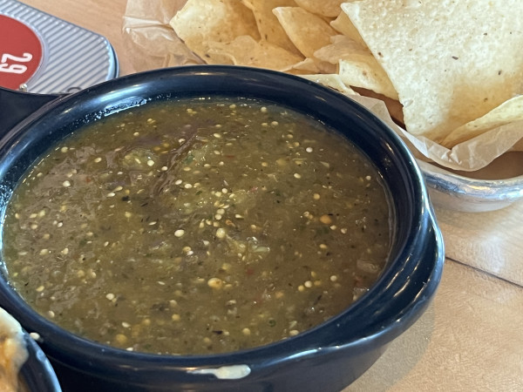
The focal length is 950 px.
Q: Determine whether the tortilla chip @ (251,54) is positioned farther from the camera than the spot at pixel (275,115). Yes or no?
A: Yes
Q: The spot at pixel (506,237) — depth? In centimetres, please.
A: 40.4 centimeters
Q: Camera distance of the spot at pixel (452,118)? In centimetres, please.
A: 43.2 centimeters
